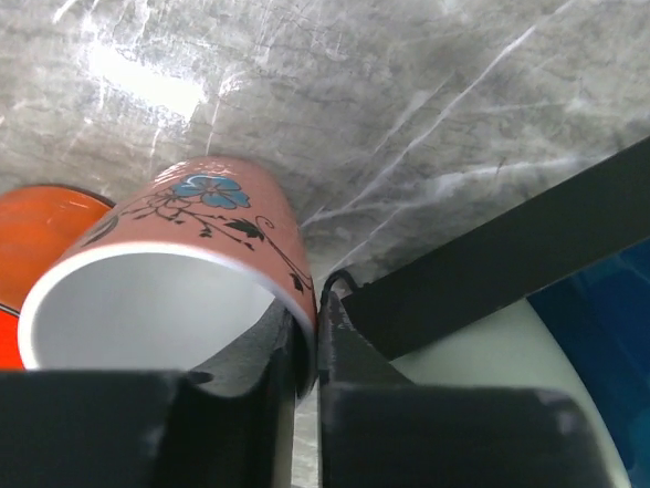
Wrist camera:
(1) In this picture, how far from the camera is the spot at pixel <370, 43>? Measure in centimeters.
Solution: In camera coordinates, the spot at pixel <370, 43> has a depth of 17.7 cm.
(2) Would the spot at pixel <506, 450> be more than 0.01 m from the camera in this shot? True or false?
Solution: True
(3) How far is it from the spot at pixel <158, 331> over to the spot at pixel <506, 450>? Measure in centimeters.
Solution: The actual distance between the spot at pixel <158, 331> and the spot at pixel <506, 450> is close to 14.9 cm.
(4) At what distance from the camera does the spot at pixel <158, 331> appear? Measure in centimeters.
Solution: The spot at pixel <158, 331> appears at a camera distance of 15.9 cm.
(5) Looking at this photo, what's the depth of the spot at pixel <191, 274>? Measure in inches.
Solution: In camera coordinates, the spot at pixel <191, 274> has a depth of 6.8 in.
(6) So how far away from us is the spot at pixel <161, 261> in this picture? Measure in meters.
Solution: From the lens, the spot at pixel <161, 261> is about 0.165 m away.
